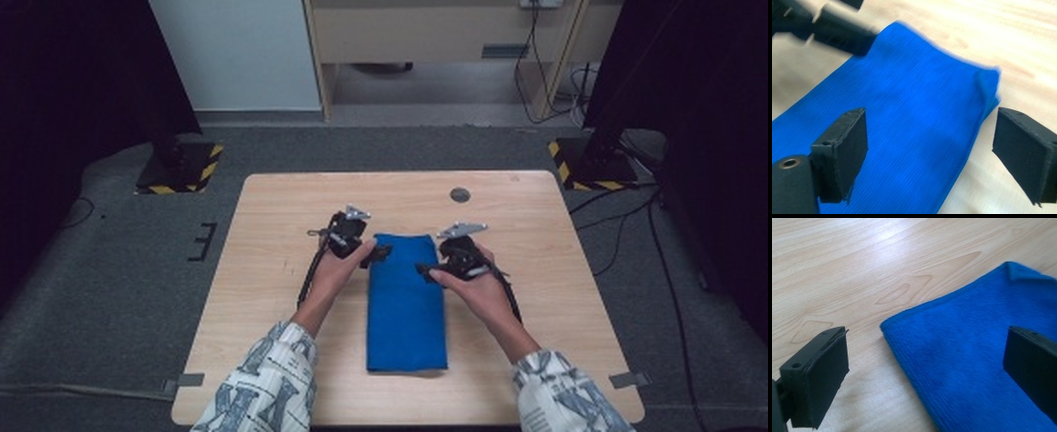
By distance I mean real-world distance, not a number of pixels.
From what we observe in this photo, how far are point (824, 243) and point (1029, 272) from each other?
0.189 m

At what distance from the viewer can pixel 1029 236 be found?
0.246m

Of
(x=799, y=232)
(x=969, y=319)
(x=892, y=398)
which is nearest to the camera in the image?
(x=892, y=398)

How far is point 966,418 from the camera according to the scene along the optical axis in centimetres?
11.9

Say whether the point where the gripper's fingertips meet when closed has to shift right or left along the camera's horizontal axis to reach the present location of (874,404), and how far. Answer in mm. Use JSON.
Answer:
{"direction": "left", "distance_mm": 29}

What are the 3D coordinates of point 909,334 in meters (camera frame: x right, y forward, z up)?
(-0.004, 0.133, -0.006)

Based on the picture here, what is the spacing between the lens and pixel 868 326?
14.7cm

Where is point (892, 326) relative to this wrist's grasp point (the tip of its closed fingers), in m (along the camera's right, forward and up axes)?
(-0.020, 0.019, 0.006)

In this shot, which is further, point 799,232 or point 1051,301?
point 799,232

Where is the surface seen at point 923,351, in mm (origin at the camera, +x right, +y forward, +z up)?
(6, 132, -18)

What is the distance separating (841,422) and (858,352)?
45 mm

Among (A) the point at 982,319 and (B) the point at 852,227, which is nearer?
(A) the point at 982,319

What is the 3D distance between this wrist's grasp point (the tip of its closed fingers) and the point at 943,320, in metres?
0.040

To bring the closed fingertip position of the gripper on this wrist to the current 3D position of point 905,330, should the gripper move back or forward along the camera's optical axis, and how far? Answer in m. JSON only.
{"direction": "forward", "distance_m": 0.020}

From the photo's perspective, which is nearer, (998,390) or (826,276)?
(998,390)

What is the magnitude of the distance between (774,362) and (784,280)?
72 mm

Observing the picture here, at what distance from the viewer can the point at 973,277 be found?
19.3 centimetres

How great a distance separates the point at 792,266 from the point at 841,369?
13.0cm

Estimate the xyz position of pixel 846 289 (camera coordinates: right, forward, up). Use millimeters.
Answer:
(-58, 162, 30)

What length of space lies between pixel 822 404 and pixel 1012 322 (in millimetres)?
145

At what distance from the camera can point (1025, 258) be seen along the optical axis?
0.725 ft

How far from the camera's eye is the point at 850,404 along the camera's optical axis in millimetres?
118

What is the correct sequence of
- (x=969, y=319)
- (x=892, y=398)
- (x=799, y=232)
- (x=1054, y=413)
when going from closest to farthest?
1. (x=1054, y=413)
2. (x=892, y=398)
3. (x=969, y=319)
4. (x=799, y=232)

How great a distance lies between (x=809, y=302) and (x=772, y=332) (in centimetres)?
3.4

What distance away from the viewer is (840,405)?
4.59 inches

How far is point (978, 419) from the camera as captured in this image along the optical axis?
0.120 metres

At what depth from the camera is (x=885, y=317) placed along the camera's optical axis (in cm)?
15.4
